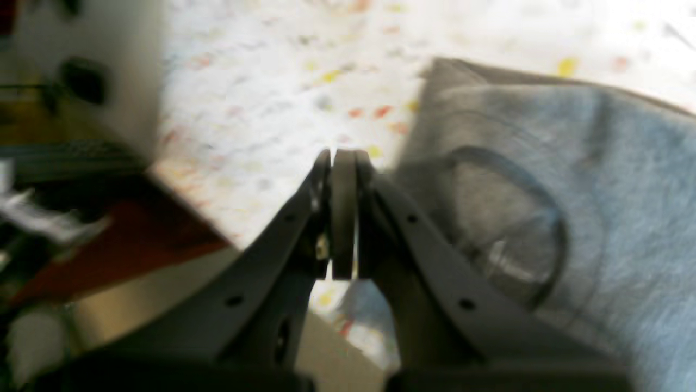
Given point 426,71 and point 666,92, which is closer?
point 666,92

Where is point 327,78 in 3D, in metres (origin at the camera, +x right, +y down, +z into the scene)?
(-0.016, -0.094, 0.237)

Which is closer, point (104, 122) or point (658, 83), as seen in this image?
point (658, 83)

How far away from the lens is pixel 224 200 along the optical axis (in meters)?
0.32

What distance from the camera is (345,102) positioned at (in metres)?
0.23

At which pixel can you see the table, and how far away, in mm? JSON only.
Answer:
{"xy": [260, 82], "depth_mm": 269}

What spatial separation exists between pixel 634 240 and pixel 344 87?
20.5cm

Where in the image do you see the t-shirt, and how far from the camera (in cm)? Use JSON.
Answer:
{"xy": [598, 190], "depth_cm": 16.4}

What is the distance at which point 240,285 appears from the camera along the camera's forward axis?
6.2 centimetres

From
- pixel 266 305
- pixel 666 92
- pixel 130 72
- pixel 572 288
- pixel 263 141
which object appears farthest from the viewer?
pixel 130 72

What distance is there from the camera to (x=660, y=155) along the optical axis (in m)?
0.15

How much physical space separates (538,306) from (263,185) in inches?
9.49

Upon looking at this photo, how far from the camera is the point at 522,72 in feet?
0.57

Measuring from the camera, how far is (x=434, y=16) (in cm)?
19.2

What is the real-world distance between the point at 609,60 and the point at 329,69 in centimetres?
17.4

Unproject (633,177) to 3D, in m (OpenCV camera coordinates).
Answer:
(0.150, -0.010, 0.155)

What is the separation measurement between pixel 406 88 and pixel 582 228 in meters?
0.14

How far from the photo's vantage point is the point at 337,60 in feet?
0.76

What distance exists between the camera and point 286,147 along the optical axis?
26.9 cm
